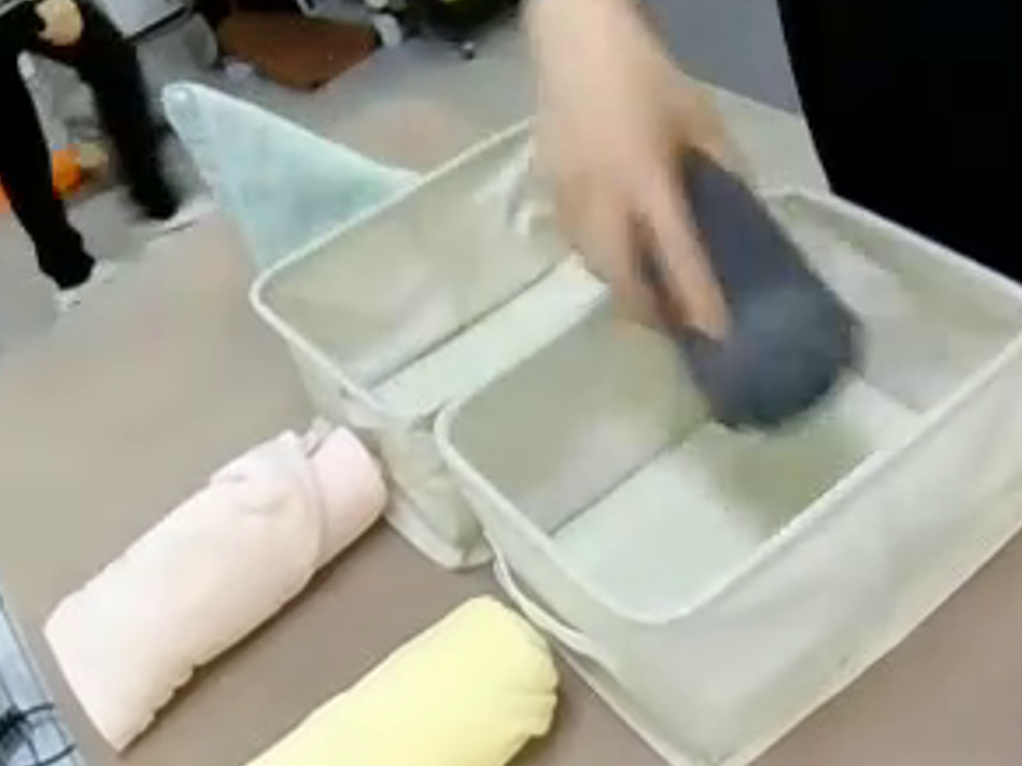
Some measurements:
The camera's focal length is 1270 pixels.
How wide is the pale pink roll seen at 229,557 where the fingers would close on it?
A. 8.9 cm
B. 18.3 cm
A.
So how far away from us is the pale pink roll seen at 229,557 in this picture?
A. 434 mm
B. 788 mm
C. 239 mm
B.
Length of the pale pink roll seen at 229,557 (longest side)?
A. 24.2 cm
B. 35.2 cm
A.
